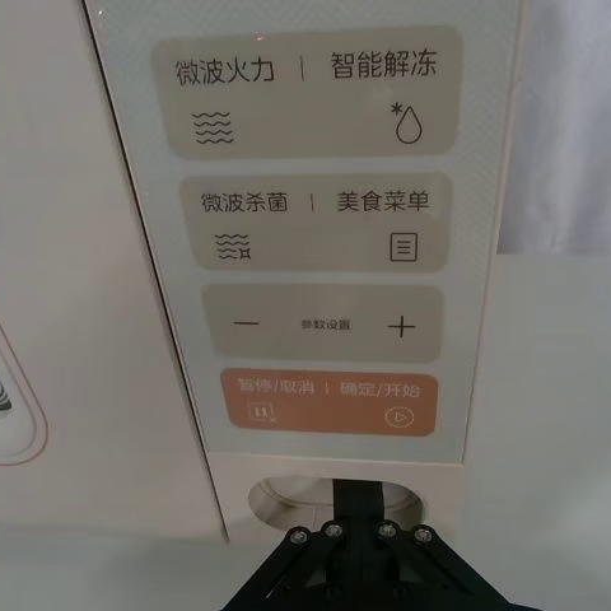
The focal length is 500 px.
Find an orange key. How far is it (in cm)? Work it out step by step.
Location: (329, 404)
Opposite edges: (226, 399), (437, 405)
Span in the image = sqrt((437 - 226)**2 + (405 - 399)**2) = 211 px
Actual span ~ 5.9 cm
Depth = focal length * actual span / span in the image = 500 * 5.9 / 211 = 14.0 cm
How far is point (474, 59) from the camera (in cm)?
8.9
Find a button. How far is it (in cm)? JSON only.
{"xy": [262, 414], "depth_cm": 14.3}
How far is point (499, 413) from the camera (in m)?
0.251
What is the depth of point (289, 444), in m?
0.149
